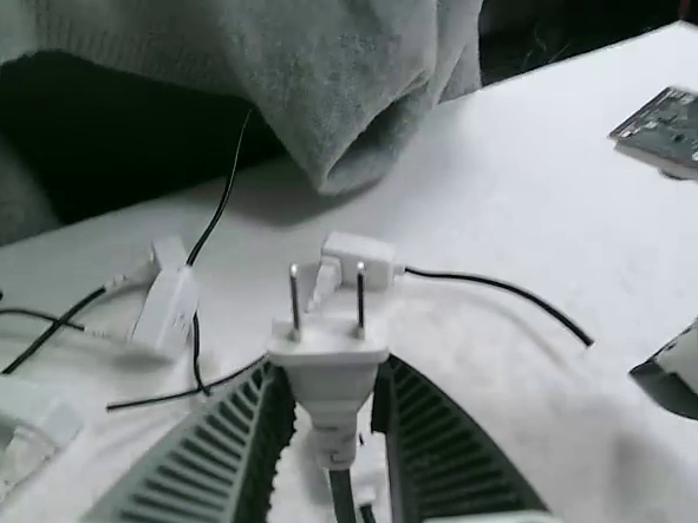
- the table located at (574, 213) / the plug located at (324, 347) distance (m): 0.310
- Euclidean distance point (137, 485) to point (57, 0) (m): 0.325
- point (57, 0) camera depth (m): 0.309
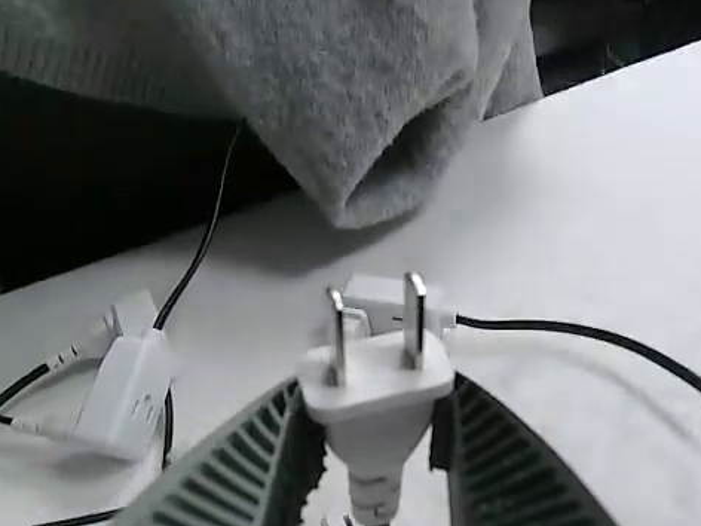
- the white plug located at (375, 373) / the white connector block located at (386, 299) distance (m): 0.196
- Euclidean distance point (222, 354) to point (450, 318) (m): 0.106
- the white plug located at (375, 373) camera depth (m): 0.115
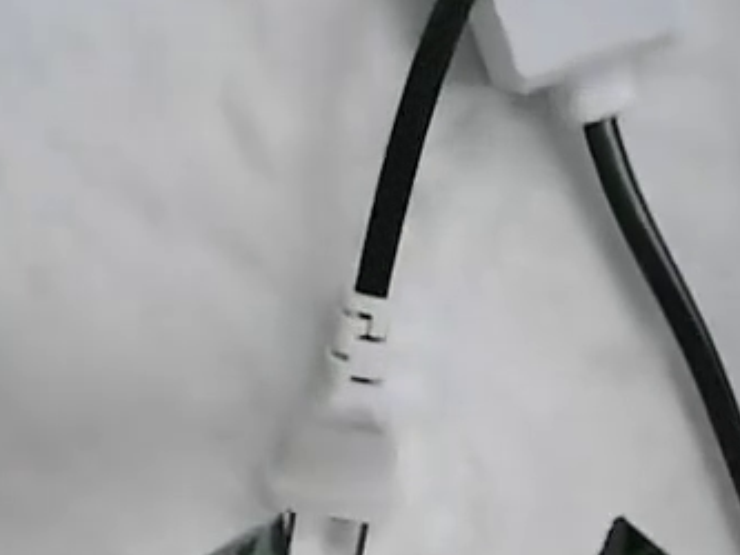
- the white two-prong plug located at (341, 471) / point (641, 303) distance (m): 0.056
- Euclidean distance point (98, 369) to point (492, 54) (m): 0.080
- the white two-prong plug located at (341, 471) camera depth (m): 0.168
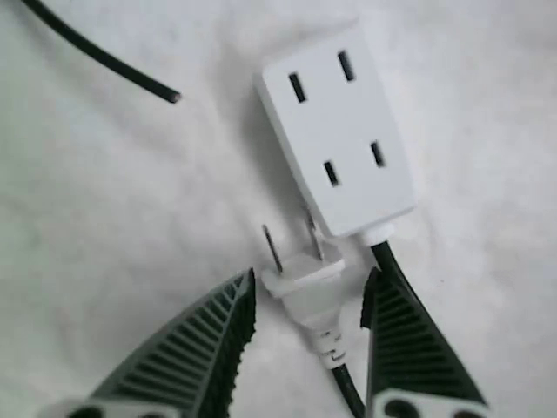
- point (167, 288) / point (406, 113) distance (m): 0.089
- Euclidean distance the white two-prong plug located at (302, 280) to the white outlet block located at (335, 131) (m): 0.045
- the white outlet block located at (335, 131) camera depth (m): 0.098
